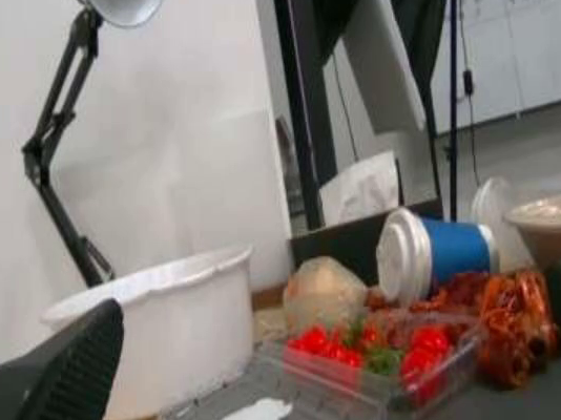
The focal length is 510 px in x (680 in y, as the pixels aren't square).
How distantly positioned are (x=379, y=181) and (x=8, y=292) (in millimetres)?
621

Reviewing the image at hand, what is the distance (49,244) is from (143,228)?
159mm

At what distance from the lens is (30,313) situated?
33.50 inches

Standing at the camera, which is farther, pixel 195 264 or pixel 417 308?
pixel 195 264

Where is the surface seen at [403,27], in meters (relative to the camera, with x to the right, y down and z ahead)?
(0.330, -0.358, 1.370)

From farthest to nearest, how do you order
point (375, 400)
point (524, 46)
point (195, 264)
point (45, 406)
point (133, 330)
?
point (524, 46) > point (195, 264) > point (133, 330) > point (375, 400) > point (45, 406)

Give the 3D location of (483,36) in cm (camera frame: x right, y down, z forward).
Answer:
(102.7, -65.0, 258.9)

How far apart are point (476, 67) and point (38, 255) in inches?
91.70

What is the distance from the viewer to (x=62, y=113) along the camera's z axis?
2.234ft

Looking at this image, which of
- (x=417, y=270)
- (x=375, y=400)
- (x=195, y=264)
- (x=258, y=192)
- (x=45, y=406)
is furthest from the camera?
(x=258, y=192)

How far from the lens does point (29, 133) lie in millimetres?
842

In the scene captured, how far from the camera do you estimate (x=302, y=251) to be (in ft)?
2.403

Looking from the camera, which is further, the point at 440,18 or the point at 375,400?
the point at 440,18

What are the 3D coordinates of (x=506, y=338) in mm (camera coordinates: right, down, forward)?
(160, 68, 351)

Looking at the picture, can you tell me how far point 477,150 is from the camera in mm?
2954

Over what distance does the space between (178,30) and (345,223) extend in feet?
1.170

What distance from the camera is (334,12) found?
114.8cm

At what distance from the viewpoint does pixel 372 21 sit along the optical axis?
140.0 centimetres

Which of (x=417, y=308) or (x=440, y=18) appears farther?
(x=440, y=18)

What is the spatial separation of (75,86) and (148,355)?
320 millimetres

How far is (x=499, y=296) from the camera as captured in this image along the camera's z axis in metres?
0.414

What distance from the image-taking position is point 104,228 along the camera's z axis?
83.9cm

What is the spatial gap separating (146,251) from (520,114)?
2331 millimetres
